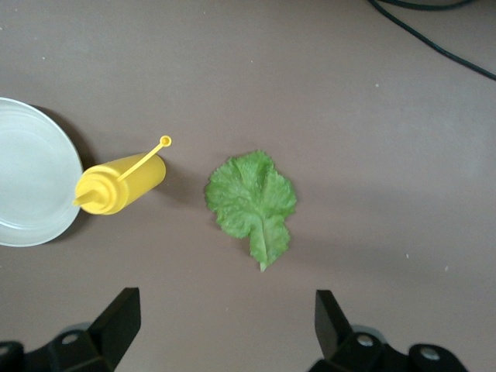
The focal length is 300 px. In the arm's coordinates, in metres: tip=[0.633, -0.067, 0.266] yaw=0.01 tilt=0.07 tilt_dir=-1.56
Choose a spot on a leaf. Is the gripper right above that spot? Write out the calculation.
Leaf: at (250, 198)
Going straight down, the gripper lands at: (239, 197)
Offset right in the picture ≈ 0.014 m
Offset up in the picture ≈ 0.000 m
Picture right, in the arm's axes = (cos(yaw), sin(yaw)) = (cos(0.01), sin(0.01)) = (1.000, 0.010)
Picture up, in the arm's axes = (-sin(yaw), cos(yaw)) = (-0.010, 1.000)
Move = offset right × picture right + offset up × picture up = 0.014 × (1.000, 0.010) + 0.000 × (-0.010, 1.000) = (0.014, 0.000) m
Target = tip + move = (0.633, -0.067) + (0.014, 0.000) = (0.647, -0.067) m
Distance to move = √(0.014² + 0.000²) = 0.014 m
Lined up (within 0.02 m)? 0.014 < 0.02, so yes
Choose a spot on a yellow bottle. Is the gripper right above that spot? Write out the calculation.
Yellow bottle: at (111, 185)
Going straight down, the gripper lands at: (239, 197)
Offset right in the picture ≈ -0.111 m
Offset up in the picture ≈ 0.043 m
Picture right, in the arm's axes = (cos(yaw), sin(yaw)) = (cos(0.01), sin(0.01)) = (1.000, 0.010)
Picture up, in the arm's axes = (-sin(yaw), cos(yaw)) = (-0.010, 1.000)
Move = offset right × picture right + offset up × picture up = -0.111 × (1.000, 0.010) + 0.043 × (-0.010, 1.000) = (-0.111, 0.042) m
Target = tip + move = (0.633, -0.067) + (-0.111, 0.042) = (0.522, -0.025) m
Distance to move = √((-0.111)² + 0.042²) = 0.119 m
Lined up (within 0.02 m)? 0.119 ≥ 0.02, so no
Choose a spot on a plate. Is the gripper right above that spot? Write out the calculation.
Plate: at (40, 163)
Going straight down, the gripper lands at: (239, 197)
Offset right in the picture ≈ -0.273 m
Offset up in the picture ≈ 0.051 m
Picture right, in the arm's axes = (cos(yaw), sin(yaw)) = (cos(0.01), sin(0.01)) = (1.000, 0.010)
Picture up, in the arm's axes = (-sin(yaw), cos(yaw)) = (-0.010, 1.000)
Move = offset right × picture right + offset up × picture up = -0.273 × (1.000, 0.010) + 0.051 × (-0.010, 1.000) = (-0.274, 0.048) m
Target = tip + move = (0.633, -0.067) + (-0.274, 0.048) = (0.359, -0.019) m
Distance to move = √((-0.274)² + 0.048²) = 0.278 m
Lined up (within 0.02 m)? 0.278 ≥ 0.02, so no
